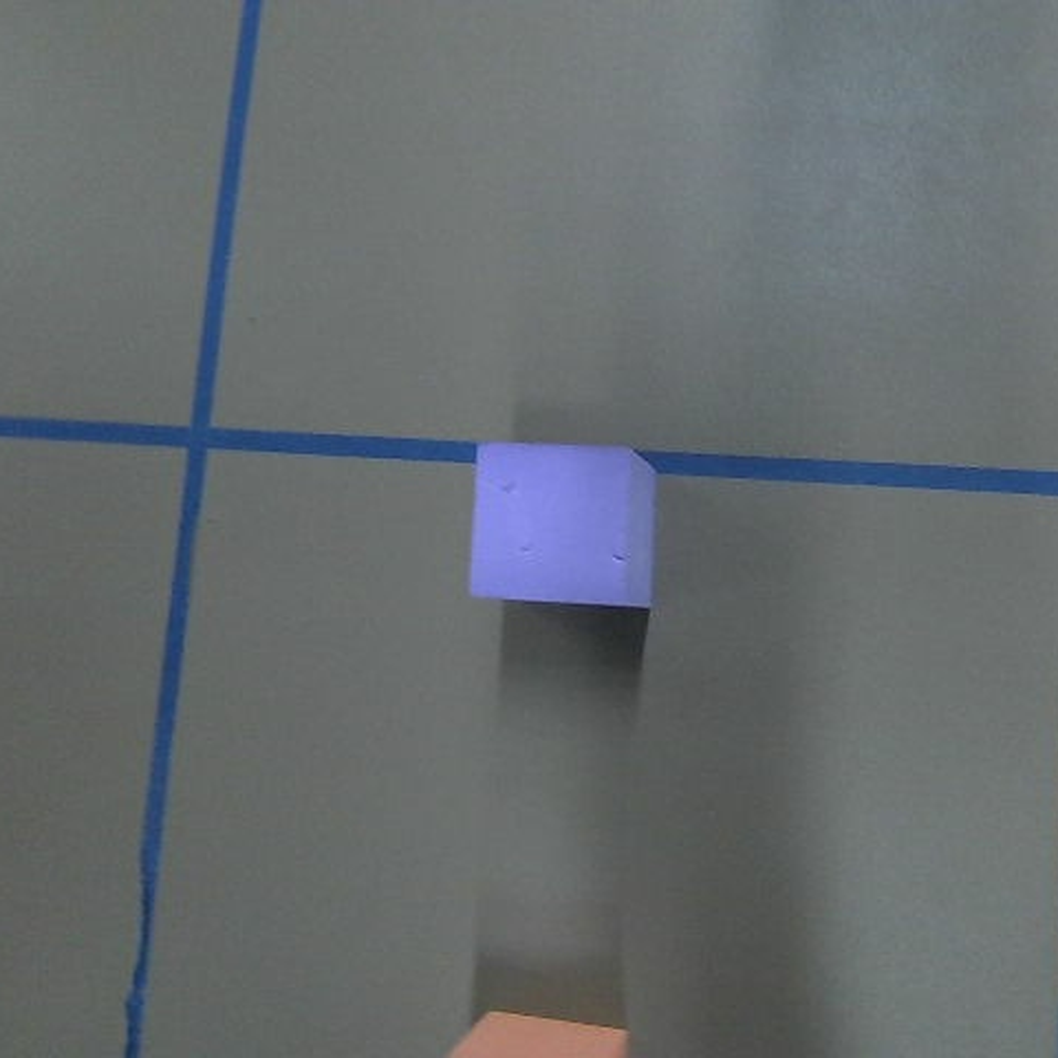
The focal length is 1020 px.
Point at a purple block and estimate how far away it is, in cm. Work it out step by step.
Location: (563, 512)
Edge pixels: (475, 519), (651, 528)
Span in the image = sqrt((651 - 475)**2 + (528 - 519)**2) = 176 px
Physical span ~ 7.0 cm
Distance from the camera = focal length * physical span / span in the image = 1020 * 7.0 / 176 = 40.6 cm
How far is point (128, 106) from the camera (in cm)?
48.4
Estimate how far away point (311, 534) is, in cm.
45.4
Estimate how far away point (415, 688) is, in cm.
44.1
